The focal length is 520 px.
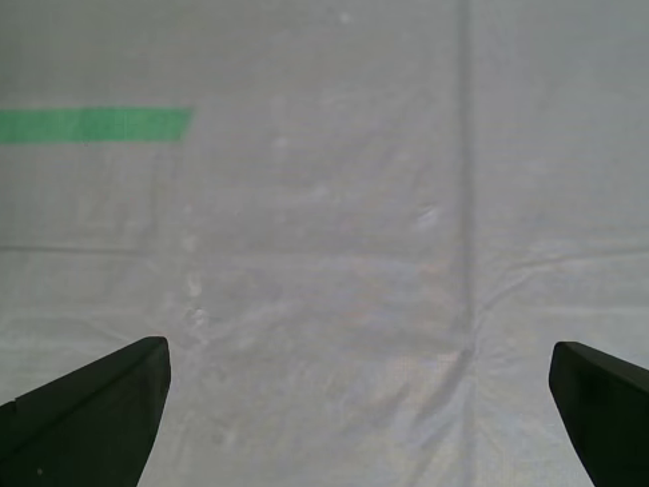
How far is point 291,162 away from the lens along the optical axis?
11.88 inches

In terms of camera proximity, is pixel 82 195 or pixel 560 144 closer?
pixel 82 195

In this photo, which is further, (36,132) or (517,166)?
(517,166)

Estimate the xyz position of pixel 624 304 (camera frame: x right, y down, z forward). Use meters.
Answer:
(0.187, 0.038, 0.320)

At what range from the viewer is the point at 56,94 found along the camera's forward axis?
0.289 m

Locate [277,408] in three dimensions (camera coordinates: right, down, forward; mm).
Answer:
(-28, 98, 302)

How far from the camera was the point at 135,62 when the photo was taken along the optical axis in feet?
0.962

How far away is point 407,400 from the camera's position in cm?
30.9

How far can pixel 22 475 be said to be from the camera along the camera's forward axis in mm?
59

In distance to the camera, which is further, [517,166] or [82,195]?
[517,166]

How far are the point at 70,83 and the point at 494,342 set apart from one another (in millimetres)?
290

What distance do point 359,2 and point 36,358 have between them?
0.912ft

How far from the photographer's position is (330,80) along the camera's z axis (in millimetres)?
303

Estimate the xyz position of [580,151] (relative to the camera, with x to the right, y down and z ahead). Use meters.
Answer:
(0.156, -0.056, 0.317)

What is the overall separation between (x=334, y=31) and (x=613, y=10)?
171 mm

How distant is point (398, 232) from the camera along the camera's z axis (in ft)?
1.010

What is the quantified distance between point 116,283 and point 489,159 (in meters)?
0.231

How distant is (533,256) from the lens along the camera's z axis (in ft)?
1.033

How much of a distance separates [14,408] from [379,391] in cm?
25.8

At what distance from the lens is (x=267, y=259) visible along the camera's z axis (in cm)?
30.1

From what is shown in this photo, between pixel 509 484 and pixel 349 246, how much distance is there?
180 mm
